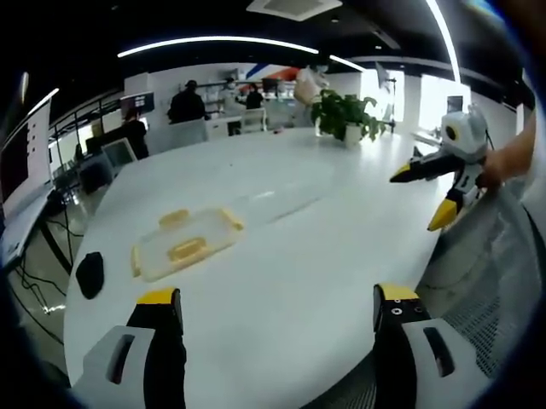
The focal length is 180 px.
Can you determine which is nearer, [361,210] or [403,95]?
[361,210]

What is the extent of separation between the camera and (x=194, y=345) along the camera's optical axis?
0.437ft

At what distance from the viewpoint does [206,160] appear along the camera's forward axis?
26.24 inches

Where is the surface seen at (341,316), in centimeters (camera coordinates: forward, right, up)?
(16.7, 7.2, -12.5)

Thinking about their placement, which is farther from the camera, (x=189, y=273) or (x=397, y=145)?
(x=397, y=145)

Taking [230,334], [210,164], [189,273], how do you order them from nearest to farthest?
[230,334]
[189,273]
[210,164]

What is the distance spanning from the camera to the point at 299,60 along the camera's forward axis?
418.4 centimetres

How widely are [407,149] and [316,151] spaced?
2.447ft

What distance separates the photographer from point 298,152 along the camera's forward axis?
72.3 cm

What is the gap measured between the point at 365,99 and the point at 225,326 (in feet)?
3.21

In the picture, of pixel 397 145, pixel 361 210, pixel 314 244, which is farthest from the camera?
pixel 397 145

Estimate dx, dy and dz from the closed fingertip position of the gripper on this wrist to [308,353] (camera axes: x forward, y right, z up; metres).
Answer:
(0.009, 0.033, -0.095)

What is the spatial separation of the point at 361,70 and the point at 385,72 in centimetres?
422.7

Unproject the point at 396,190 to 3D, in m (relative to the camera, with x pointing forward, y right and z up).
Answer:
(0.427, 0.331, 0.042)

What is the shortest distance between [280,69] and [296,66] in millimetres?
547

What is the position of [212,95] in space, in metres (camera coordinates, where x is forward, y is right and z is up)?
(4.064, -1.800, 3.030)

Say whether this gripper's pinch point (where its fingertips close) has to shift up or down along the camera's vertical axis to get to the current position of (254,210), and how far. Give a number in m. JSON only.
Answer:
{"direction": "up", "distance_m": 0.040}

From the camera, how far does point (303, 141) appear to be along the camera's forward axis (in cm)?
91.8

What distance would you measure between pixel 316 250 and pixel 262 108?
3.17 metres

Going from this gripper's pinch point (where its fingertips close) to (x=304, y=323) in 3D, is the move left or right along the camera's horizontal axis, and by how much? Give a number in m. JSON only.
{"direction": "right", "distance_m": 0.032}

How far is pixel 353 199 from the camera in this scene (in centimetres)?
38.4

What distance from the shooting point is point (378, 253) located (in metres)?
0.24

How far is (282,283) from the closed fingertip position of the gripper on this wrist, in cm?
10.0

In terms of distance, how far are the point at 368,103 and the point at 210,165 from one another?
79.9cm

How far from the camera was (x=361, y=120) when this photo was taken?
707 millimetres

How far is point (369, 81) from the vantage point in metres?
4.24

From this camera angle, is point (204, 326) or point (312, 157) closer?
point (204, 326)
